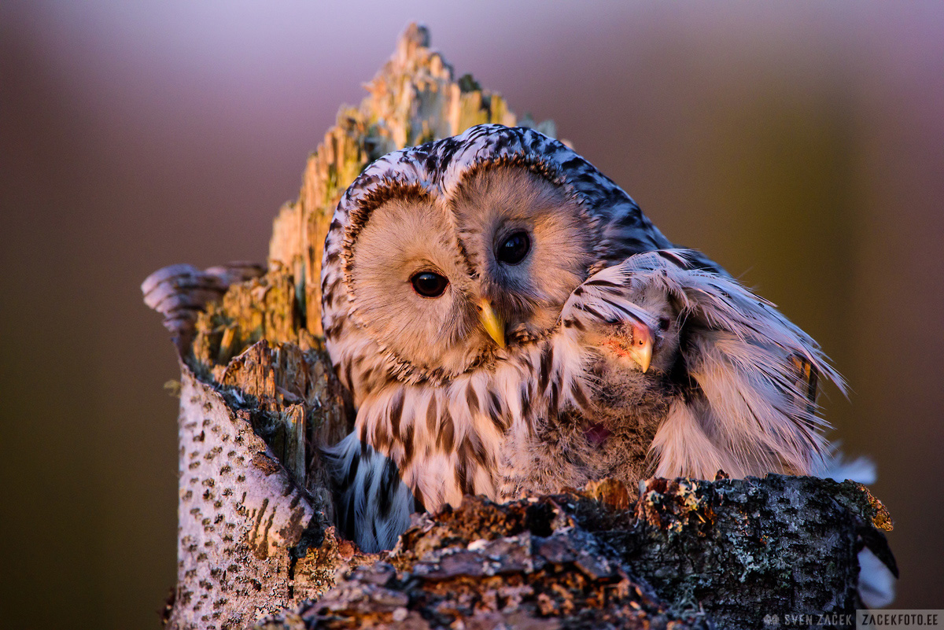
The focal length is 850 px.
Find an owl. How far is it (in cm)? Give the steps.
Position in the image: (540, 336)
Edge pixels: (325, 290), (835, 377)
Apparent size = √((835 - 325)² + (377 - 290)²) = 517 px
Real size ≈ 27.0 cm
Depth = focal length · real size / apparent size = 850 · 27.0 / 517 = 44.4 cm
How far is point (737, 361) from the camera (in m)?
0.405
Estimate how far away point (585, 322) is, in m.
0.421
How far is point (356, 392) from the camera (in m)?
0.495
